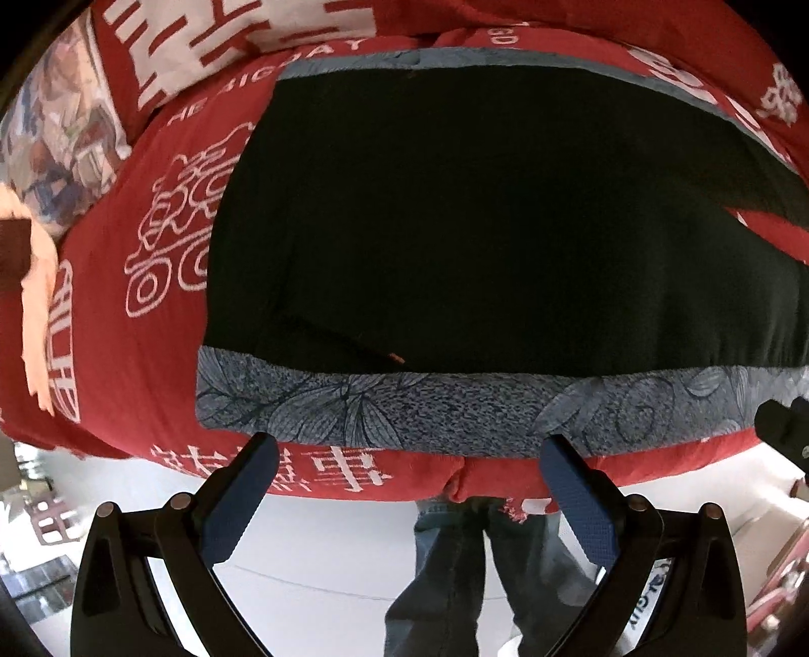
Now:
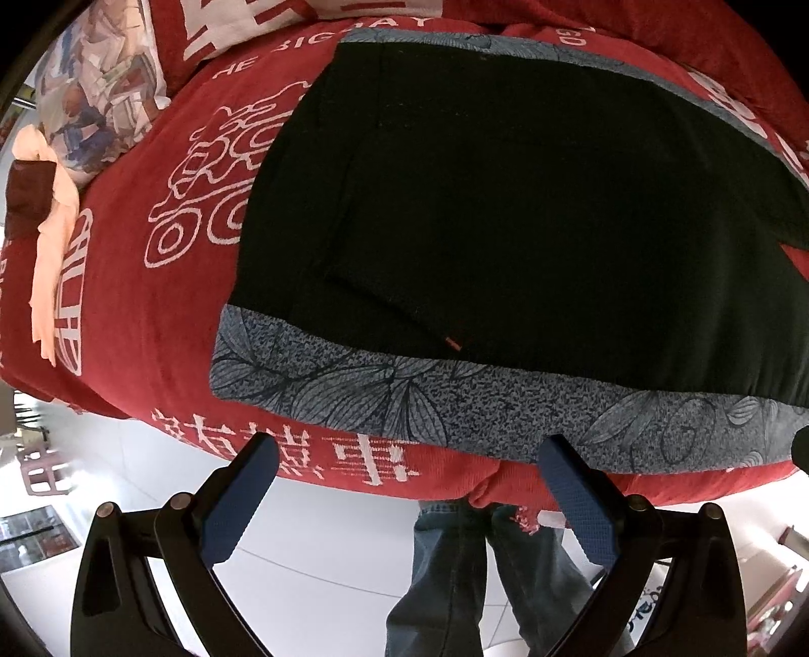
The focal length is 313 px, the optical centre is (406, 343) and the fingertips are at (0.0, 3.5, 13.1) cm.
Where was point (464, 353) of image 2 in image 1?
[407, 365]
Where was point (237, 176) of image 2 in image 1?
[198, 224]
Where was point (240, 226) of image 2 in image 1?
[206, 272]
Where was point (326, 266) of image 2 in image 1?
[278, 306]
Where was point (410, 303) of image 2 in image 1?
[353, 329]
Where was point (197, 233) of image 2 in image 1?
[170, 282]
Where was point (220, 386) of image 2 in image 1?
[206, 418]
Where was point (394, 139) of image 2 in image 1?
[327, 178]
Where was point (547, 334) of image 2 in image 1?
[482, 338]
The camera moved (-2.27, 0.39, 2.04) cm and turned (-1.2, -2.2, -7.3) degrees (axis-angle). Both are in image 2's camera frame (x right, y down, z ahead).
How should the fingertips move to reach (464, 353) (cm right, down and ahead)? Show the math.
Match in image 1: (407, 365)
Lens distortion: small
Without the rotation = (407, 365) rotated by (1.2, 2.2, 7.3) degrees = (417, 359)
Parallax in x = 417 - 464 = -47 px
Pixels from centre = 417 - 406 = 11 px
Depth = (focal length * move right - pixels from centre * move ahead) / parallax = (313 * (-2.27) - 11 * 2.04) / (-47) = (-710.51 - 22.44) / (-47) = -732.95 / (-47) = 15.6 cm
Right of the camera = (x - centre x) * depth / focal length = (464 - 406) * 15.6 / 313 = 2.9 cm
Down from the camera = (y - centre y) * depth / focal length = (353 - 343) * 15.6 / 313 = 0.5 cm
From the fingertips = (right, down, depth) - fingertips = (2.9, 0.5, 15.6) - (0.0, 3.5, 13.1) = (2.9, -3.0, 2.5) cm
Between the fingers? no
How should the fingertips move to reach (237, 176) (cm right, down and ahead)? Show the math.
Match in image 1: (198, 224)
Lens distortion: too large to triangulate
Depth by eye: about 19.0 cm
Right of the camera: about -13.1 cm
Down from the camera: about -12.9 cm
From the fingertips = (right, down, depth) - fingertips = (-13.1, -12.9, 19.0) - (0.0, 3.5, 13.1) = (-13.1, -16.4, 5.9) cm
Between the fingers? no
